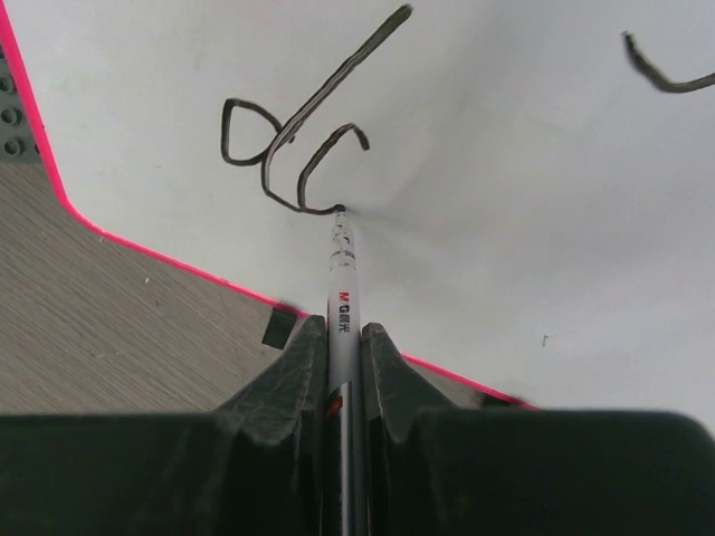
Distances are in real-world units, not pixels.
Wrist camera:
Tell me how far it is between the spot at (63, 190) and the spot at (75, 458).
~23.1 cm
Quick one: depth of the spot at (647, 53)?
~11.1 cm
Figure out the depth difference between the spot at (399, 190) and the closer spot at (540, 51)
~5.0 cm
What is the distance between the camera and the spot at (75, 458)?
~3.2 cm
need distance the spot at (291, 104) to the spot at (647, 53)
~9.6 cm
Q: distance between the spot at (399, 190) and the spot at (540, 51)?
~6.4 cm
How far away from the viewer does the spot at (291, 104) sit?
~15.1 cm
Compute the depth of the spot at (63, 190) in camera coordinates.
~22.5 cm
